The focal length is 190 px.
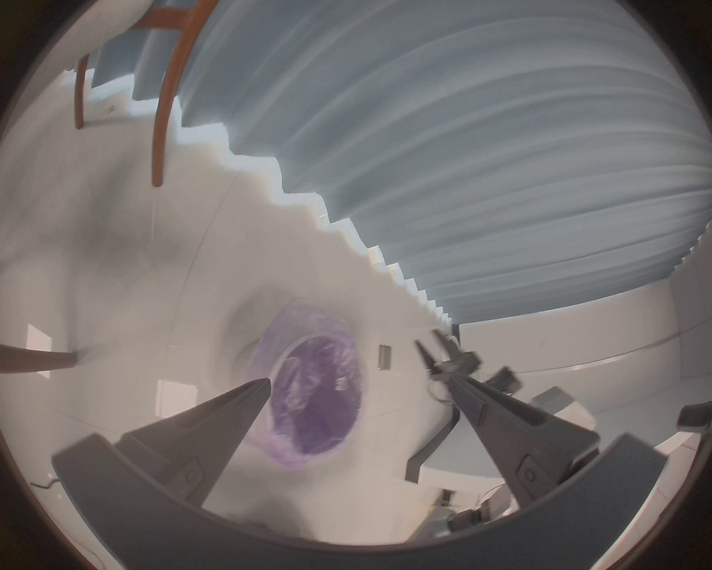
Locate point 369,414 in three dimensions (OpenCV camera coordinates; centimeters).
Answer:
(6.2, 53.5, 71.1)

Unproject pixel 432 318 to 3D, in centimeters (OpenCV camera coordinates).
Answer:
(64.0, 27.0, 151.6)

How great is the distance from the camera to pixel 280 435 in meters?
0.222

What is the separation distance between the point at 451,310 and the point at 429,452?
1.127 metres

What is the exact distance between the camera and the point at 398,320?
103.5cm

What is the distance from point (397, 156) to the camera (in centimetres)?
48.6

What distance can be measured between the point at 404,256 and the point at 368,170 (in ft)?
1.555

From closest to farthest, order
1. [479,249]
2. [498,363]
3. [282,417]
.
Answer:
[282,417], [479,249], [498,363]

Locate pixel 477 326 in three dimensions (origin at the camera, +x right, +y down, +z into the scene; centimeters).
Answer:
(126.8, 42.4, 177.1)

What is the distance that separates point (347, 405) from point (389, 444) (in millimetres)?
733

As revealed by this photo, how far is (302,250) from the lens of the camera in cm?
62.1

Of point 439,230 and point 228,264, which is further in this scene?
point 439,230

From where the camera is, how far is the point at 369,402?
2.367ft

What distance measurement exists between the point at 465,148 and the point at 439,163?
79 mm

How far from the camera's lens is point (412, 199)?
2.070 ft

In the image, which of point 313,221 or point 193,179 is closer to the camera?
point 193,179

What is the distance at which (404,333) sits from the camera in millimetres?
1071

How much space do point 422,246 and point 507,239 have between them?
0.391 m

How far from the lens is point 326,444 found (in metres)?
0.274

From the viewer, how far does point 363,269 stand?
87.1 cm

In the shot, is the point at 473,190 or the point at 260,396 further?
the point at 473,190

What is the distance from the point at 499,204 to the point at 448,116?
348 mm

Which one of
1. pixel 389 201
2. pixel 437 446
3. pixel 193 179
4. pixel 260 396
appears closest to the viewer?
pixel 260 396
